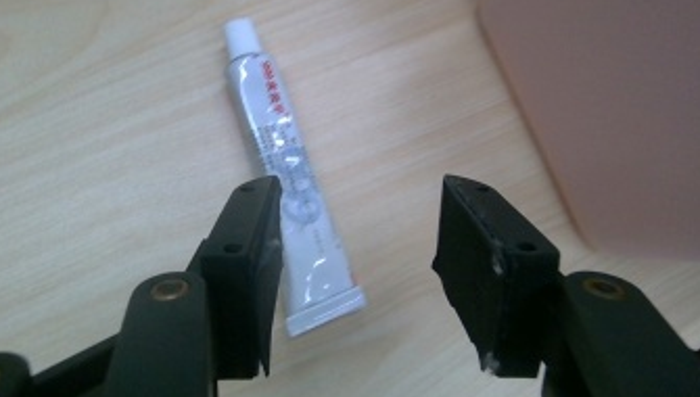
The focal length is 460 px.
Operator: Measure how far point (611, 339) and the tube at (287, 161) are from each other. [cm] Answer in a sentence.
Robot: Measured in 3D, the distance from point (611, 339) to the tube at (287, 161) is 13.6 centimetres.
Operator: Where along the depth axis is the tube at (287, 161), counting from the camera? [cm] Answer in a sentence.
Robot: The range from the camera to the tube at (287, 161) is 17.9 centimetres.
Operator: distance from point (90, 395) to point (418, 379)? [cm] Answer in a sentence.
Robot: Taking depth into account, point (90, 395) and point (418, 379) are 15.9 centimetres apart.
